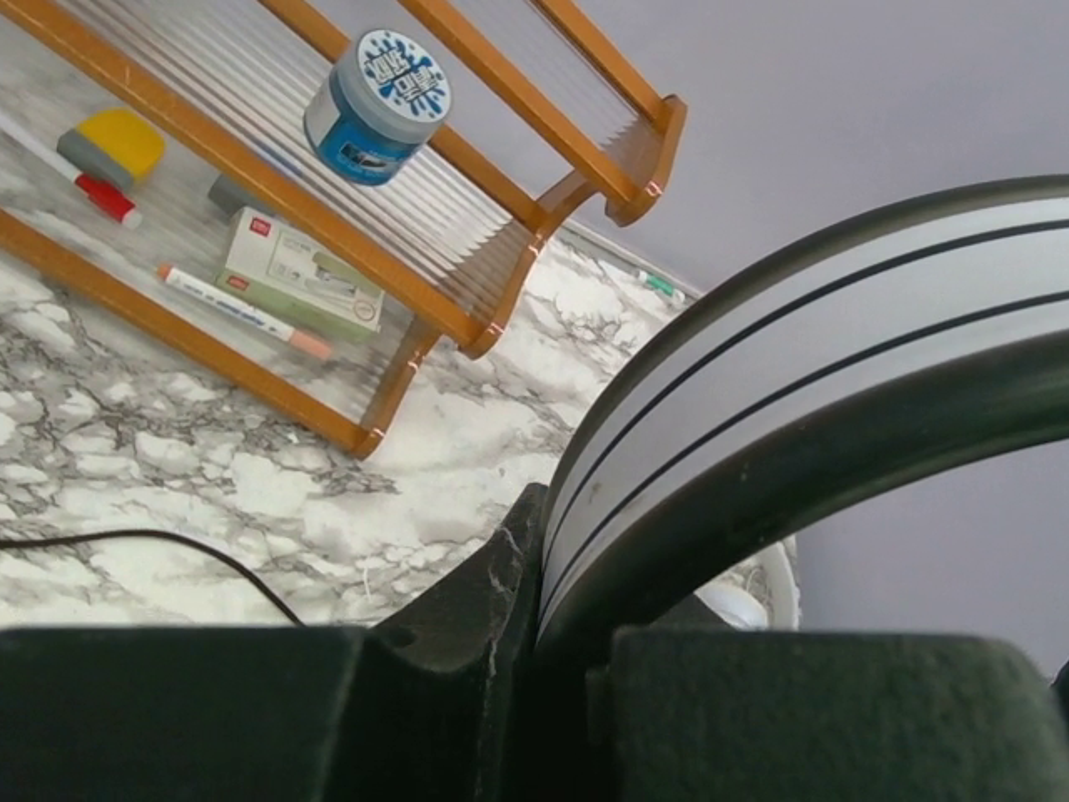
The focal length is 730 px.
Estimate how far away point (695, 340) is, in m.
0.088
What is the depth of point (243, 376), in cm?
49.8
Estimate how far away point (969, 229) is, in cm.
7.4
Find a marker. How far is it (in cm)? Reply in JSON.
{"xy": [101, 191], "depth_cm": 46.5}
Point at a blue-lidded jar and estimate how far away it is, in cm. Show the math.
Pixel: (376, 112)
Edges: (325, 163), (426, 52)
Span in the image = sqrt((426 - 325)^2 + (163 - 52)^2) = 150 px
Real span: about 8.9 cm
Distance = focal length * real span / span in the image = 730 * 8.9 / 150 = 43.3 cm
